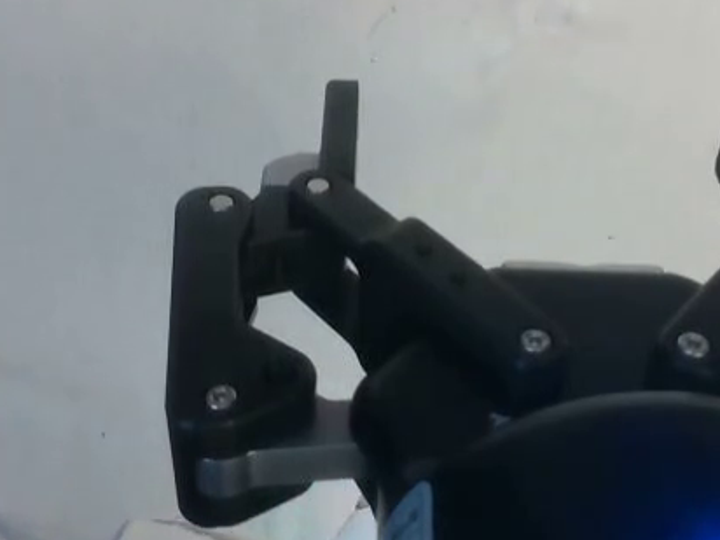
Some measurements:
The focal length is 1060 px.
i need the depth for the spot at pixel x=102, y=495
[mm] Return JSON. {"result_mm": 826}
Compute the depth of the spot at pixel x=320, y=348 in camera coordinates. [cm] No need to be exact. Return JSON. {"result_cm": 71}
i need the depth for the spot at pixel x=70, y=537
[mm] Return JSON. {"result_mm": 866}
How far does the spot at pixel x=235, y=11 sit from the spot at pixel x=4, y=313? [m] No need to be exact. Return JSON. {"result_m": 0.27}
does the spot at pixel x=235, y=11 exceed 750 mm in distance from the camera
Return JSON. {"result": false}
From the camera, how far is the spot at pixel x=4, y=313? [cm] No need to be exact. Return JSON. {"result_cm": 69}
